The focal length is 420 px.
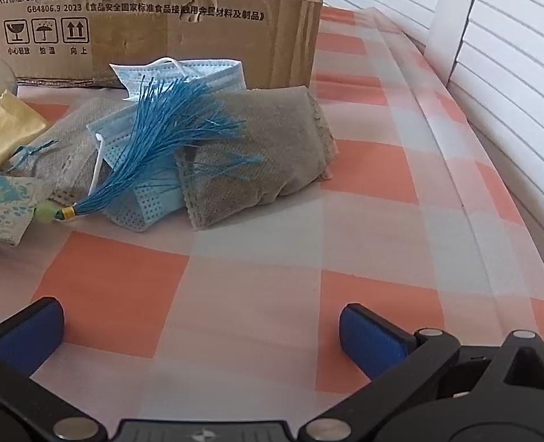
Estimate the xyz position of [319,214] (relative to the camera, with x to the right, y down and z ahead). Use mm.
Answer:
(23, -3, 208)

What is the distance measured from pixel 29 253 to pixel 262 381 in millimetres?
111

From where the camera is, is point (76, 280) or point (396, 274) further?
point (396, 274)

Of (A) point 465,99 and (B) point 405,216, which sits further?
(A) point 465,99

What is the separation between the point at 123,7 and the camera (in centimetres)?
24.2

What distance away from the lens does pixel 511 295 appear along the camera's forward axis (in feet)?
0.61

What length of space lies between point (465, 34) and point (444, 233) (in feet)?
0.99

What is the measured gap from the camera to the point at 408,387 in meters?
0.07

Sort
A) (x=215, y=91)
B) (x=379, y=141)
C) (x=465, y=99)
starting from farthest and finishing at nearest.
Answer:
1. (x=465, y=99)
2. (x=379, y=141)
3. (x=215, y=91)

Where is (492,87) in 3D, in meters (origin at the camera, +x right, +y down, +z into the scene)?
(0.230, -0.131, 0.381)

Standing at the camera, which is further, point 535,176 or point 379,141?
point 535,176

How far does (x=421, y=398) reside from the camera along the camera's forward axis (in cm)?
7.4

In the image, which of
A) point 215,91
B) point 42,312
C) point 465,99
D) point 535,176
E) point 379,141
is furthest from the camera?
point 465,99

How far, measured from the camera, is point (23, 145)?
0.692 feet

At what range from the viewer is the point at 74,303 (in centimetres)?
14.9

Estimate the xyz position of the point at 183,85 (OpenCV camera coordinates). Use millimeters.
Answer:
(-43, -67, 202)

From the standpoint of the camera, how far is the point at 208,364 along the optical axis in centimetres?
13.9

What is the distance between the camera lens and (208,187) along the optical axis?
196 millimetres

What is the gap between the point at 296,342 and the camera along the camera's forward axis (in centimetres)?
15.3

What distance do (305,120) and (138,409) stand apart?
166mm

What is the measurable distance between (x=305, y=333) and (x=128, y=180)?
0.326ft

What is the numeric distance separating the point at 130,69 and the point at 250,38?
3.18 inches

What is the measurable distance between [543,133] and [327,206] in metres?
0.27
